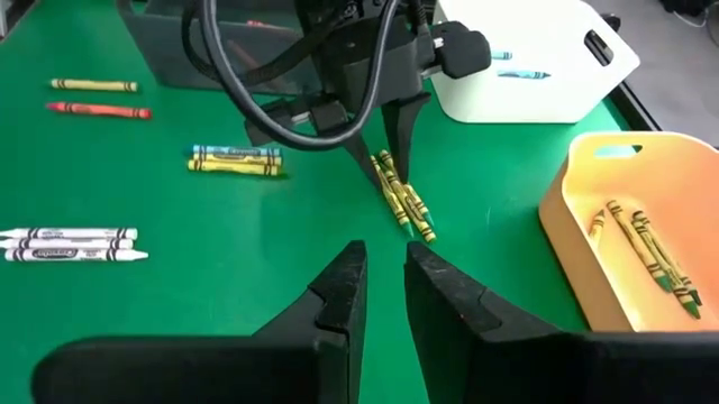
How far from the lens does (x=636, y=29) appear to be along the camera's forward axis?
239.9 centimetres

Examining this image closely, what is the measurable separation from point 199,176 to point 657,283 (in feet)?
1.34

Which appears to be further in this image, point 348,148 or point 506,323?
point 348,148

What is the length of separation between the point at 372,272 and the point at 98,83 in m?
0.33

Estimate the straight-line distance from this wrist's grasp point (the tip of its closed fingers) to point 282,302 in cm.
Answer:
18.0

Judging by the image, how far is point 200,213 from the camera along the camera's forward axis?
0.30 meters

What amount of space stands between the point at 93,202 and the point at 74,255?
0.05 metres

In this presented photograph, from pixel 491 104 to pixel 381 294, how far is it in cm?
23.5

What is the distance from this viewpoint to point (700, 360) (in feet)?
0.12

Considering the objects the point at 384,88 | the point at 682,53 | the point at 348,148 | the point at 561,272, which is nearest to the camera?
the point at 384,88

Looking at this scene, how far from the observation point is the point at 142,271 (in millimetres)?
267

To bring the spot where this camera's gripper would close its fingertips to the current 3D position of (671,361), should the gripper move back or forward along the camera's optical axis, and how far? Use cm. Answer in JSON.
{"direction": "back", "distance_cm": 7.3}

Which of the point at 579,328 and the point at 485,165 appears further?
the point at 485,165

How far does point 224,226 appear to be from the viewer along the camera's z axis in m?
0.30

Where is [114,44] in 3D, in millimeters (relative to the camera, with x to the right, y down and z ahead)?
(-280, -178, 415)

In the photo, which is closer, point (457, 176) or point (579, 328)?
point (579, 328)

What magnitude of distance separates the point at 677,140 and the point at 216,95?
435mm

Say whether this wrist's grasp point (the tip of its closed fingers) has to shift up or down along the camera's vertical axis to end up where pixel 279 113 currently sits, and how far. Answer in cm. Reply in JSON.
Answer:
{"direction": "up", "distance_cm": 7.7}

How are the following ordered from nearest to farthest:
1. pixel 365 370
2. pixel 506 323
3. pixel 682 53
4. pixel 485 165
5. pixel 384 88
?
pixel 506 323 < pixel 384 88 < pixel 365 370 < pixel 485 165 < pixel 682 53

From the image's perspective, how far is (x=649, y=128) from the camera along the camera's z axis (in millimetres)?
419

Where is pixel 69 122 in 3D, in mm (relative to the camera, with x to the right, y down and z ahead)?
(-271, -71, 339)

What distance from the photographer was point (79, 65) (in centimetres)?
38.6

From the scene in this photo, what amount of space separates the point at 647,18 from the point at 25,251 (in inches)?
136.08

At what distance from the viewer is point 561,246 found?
0.30m

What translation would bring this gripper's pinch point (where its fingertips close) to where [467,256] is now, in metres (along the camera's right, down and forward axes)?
(0.083, 0.030, 0.200)

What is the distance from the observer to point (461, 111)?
39.3 centimetres

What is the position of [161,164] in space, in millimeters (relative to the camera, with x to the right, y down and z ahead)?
(-175, -31, 324)
